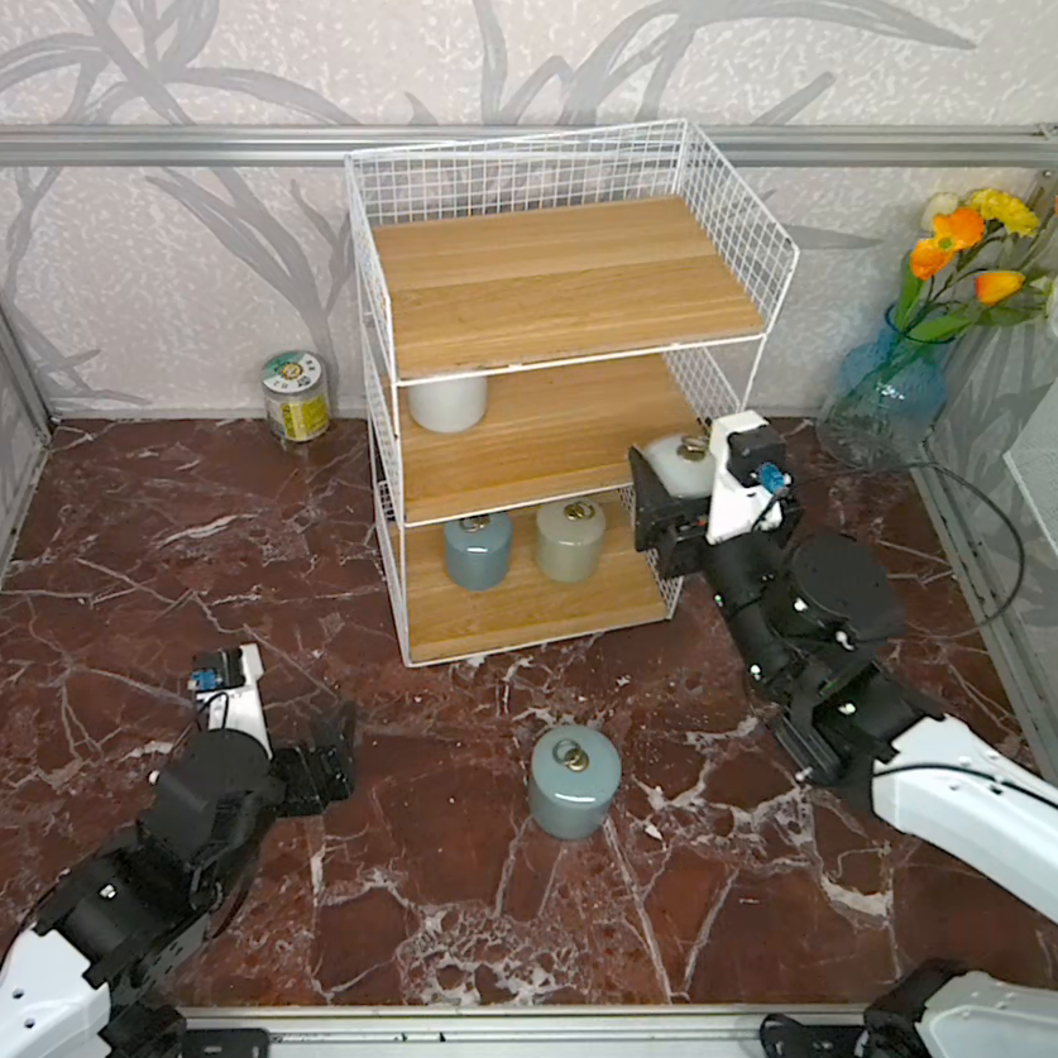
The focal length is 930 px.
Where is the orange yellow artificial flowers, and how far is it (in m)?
(984, 258), 1.042 m
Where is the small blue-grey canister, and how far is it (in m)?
(479, 545), 0.999 m
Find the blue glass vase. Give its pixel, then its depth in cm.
(880, 415), 113.5 cm
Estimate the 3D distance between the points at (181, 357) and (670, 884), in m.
0.84
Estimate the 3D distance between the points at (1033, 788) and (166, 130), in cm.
93.5
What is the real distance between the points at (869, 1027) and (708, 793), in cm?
25.0
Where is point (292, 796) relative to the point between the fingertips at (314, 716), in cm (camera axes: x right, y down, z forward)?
-0.4, 4.1, -9.3
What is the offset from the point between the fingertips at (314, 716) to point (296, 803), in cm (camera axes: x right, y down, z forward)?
-0.1, 4.6, -9.3
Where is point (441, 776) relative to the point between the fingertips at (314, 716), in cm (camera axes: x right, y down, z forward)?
11.1, 8.5, 10.8
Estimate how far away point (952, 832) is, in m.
0.53
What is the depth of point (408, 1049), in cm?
77.4
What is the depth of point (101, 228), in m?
1.06
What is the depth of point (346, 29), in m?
0.89
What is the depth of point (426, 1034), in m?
0.78
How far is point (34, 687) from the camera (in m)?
0.99
